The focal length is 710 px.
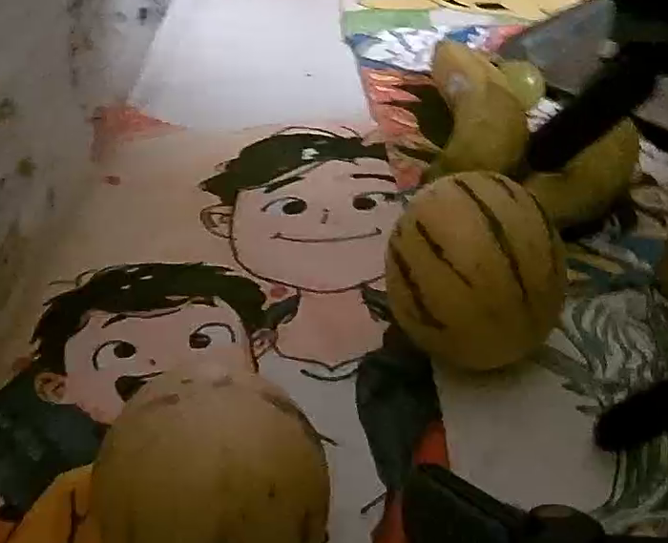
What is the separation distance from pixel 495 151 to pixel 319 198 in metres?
0.071

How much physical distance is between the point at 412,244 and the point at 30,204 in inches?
4.13

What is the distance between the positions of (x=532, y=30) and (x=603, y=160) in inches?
7.21

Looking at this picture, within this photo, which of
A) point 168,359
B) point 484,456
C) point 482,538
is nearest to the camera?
point 482,538

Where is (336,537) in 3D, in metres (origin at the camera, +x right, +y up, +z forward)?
(0.002, -0.060, 0.154)

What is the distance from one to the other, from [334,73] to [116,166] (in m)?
0.153

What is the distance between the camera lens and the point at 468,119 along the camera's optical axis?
0.268 meters

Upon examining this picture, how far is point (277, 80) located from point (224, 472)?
0.294 meters

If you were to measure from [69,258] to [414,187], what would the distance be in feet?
0.442

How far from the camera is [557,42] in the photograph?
0.396 metres

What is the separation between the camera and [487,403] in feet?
0.604

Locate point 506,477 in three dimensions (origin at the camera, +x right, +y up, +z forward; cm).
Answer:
(4.4, -4.9, 16.5)

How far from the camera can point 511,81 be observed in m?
0.330

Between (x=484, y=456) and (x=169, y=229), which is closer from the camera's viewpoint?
(x=484, y=456)

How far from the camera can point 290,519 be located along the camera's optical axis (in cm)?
12.5

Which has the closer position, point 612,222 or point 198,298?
point 198,298

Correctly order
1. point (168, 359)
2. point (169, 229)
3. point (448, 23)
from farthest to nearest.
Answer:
point (448, 23)
point (169, 229)
point (168, 359)

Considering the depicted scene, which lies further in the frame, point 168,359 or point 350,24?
point 350,24

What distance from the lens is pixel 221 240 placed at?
0.834 ft

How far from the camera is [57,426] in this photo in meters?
0.175

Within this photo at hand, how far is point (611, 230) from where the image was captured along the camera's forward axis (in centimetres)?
25.4

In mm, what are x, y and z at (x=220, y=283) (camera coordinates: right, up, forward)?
(-37, -4, 232)

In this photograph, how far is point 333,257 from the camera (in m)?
0.244
